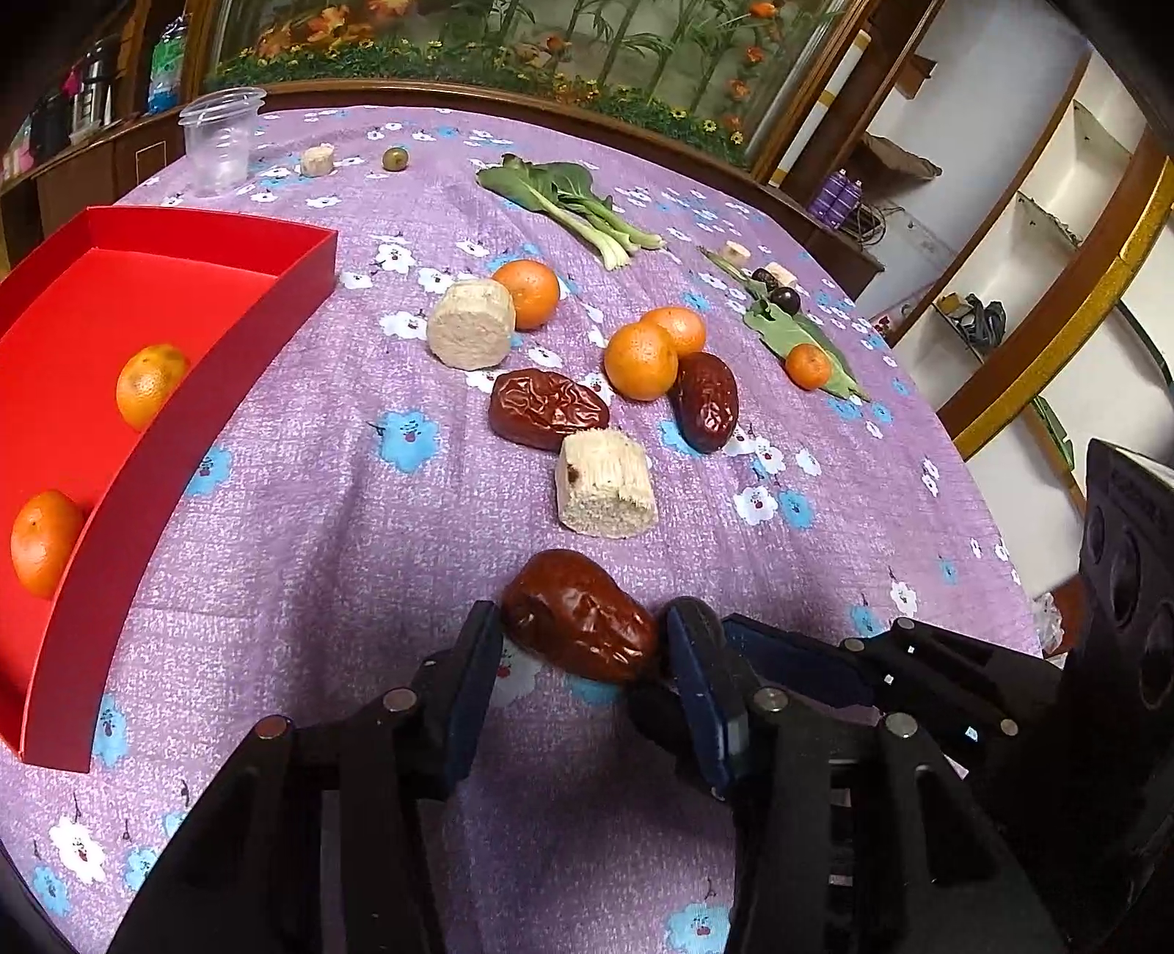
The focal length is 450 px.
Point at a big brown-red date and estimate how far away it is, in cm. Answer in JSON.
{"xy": [564, 610], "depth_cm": 11.2}
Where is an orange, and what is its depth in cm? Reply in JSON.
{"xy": [637, 356], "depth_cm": 18.7}
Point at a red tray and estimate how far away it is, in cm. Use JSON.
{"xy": [230, 286], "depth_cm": 15.7}
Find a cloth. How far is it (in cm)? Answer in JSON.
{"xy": [328, 548], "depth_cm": 12.0}
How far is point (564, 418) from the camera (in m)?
0.16
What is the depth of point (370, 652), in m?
0.11
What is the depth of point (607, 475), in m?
0.14
